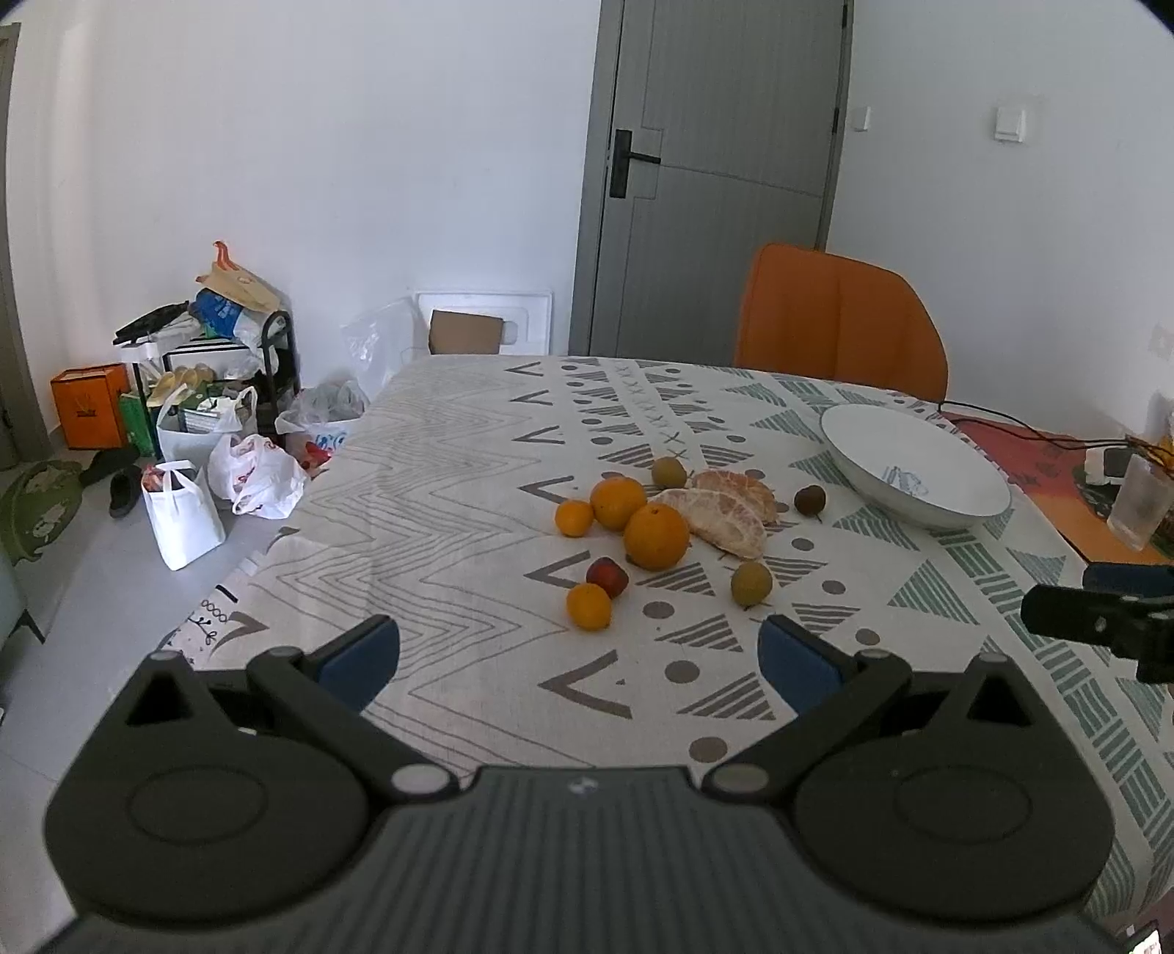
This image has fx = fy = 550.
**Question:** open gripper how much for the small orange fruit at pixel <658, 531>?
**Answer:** around 4.0 centimeters

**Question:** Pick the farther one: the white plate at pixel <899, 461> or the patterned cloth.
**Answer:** the white plate

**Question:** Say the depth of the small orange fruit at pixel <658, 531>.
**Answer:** around 32.5 centimeters

